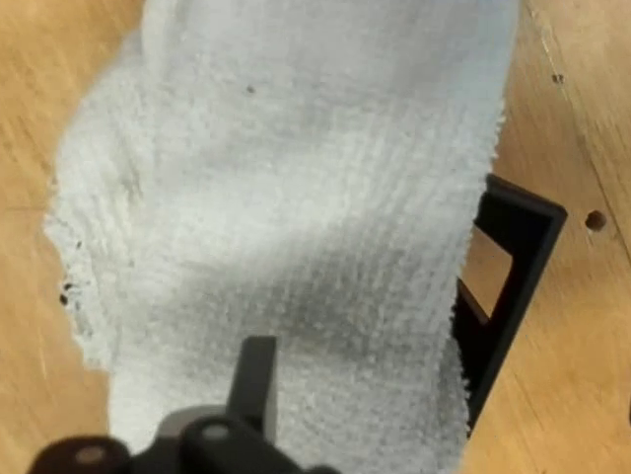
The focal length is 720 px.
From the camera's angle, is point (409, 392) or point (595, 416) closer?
point (409, 392)

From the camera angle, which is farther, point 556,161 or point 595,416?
point 595,416

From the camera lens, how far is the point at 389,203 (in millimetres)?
176

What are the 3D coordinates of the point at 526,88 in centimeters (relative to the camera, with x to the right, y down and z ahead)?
(9.7, -6.8, 33.5)

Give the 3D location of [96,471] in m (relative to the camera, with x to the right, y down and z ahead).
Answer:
(-0.032, 0.034, 0.103)

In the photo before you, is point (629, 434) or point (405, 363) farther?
point (629, 434)

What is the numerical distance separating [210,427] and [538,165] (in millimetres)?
265

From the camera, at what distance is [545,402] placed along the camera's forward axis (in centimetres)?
36.5

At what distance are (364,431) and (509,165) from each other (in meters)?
0.200

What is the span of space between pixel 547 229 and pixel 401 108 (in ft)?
0.222

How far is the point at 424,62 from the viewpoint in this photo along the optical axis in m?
0.180

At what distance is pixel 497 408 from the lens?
366 millimetres

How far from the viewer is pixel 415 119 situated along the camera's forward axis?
0.175 metres

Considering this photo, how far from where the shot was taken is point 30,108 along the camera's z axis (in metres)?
0.343

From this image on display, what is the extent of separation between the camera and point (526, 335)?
1.175ft

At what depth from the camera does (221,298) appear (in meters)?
0.184

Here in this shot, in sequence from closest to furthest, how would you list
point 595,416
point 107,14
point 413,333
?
point 413,333
point 107,14
point 595,416

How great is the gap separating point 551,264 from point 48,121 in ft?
0.818

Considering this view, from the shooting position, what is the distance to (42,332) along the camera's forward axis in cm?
36.4

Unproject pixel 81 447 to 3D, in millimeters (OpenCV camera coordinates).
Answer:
(-35, 32, 108)

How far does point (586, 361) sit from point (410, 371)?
0.218 m

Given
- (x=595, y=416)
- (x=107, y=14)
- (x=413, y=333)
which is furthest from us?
(x=595, y=416)

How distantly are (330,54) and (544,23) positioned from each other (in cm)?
18.2
